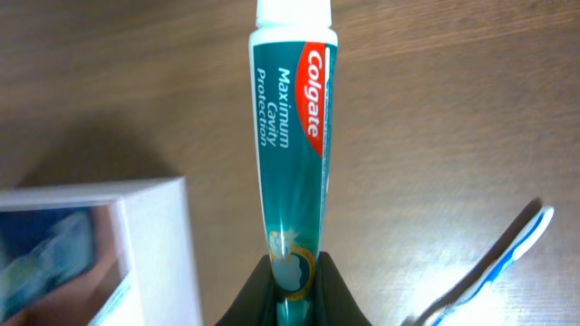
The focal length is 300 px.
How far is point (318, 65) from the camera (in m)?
0.070
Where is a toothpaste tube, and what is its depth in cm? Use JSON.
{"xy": [292, 136], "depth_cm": 7.1}
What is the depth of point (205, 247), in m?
0.287
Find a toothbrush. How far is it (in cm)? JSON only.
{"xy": [507, 263], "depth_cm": 25.4}
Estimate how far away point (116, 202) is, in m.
0.191
